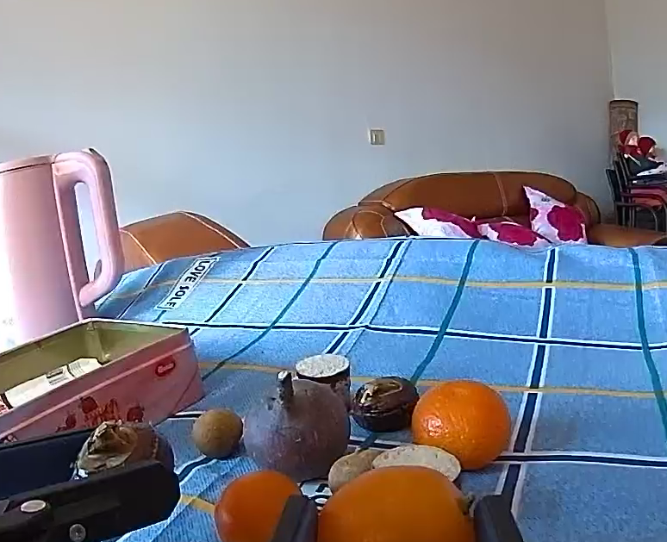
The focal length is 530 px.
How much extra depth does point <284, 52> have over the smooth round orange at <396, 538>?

257 cm.

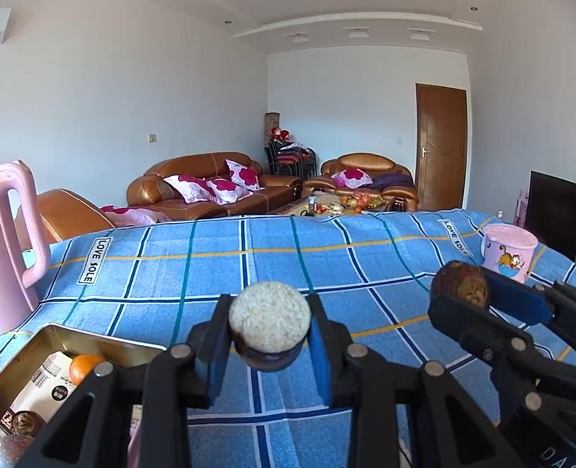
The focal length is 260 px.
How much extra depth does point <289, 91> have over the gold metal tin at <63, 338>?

395 cm.

